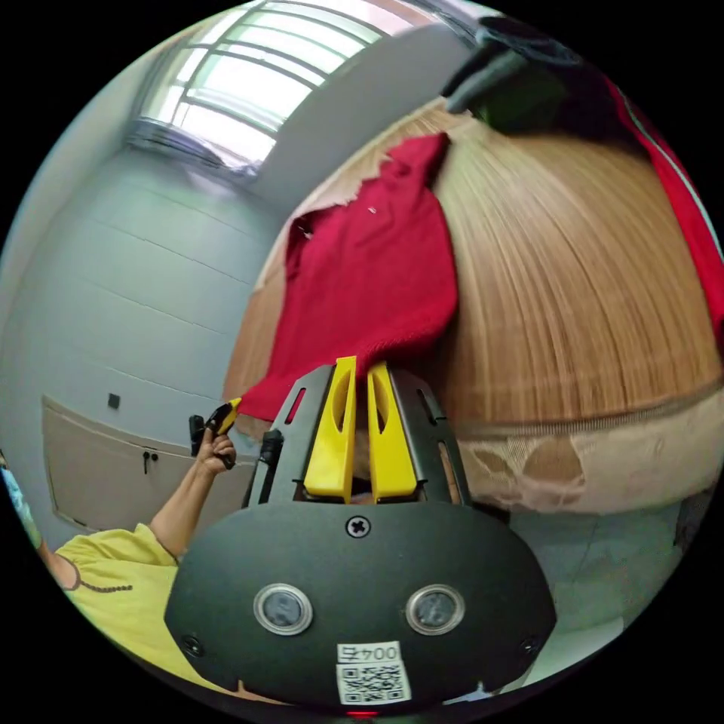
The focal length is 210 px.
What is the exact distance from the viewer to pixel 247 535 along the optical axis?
4.0cm

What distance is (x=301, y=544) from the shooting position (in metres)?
0.040

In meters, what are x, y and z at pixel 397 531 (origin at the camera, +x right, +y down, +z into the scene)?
(0.008, 0.040, 0.044)

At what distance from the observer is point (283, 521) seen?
0.045 m

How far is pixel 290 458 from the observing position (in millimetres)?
68

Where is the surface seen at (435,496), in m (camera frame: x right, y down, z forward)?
(0.022, 0.039, 0.058)

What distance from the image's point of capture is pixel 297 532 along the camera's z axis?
4.3 centimetres

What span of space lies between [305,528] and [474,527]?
0.144ft

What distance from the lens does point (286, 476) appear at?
6.3cm

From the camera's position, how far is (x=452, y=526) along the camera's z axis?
0.043 m

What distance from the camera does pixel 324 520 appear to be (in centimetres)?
4.6

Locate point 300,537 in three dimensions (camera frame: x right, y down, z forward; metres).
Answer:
(-0.016, 0.041, 0.042)

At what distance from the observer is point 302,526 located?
44mm
